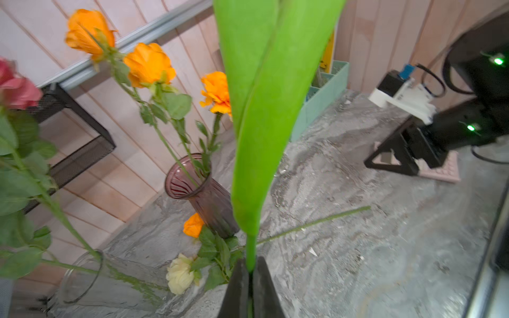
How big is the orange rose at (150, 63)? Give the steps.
Actual span ≈ 6.7 cm
Edge pixels: (130, 70), (169, 58)
Span in pixels = √((169 − 130)² + (70 − 58)²) = 41 px
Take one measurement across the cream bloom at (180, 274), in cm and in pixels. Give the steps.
Actual span ≈ 6.1 cm
Edge pixels: (169, 266), (191, 282)
Span in pixels = √((191 − 169)² + (282 − 266)²) = 27 px
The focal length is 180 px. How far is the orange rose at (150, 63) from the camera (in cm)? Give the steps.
Distance from the camera = focal length × actual span ÷ span in pixels = 180 × 6.7 ÷ 41 = 29.4 cm
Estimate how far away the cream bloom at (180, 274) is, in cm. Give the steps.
Distance from the camera = focal length × actual span ÷ span in pixels = 180 × 6.1 ÷ 27 = 40.7 cm
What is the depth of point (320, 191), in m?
0.465
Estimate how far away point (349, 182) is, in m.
0.458
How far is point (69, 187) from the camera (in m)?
0.480
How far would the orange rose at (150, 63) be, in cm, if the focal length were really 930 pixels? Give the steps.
Distance from the camera = focal length × actual span ÷ span in pixels = 930 × 6.7 ÷ 41 = 152.0 cm
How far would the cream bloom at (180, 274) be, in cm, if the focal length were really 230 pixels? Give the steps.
Distance from the camera = focal length × actual span ÷ span in pixels = 230 × 6.1 ÷ 27 = 52.0 cm
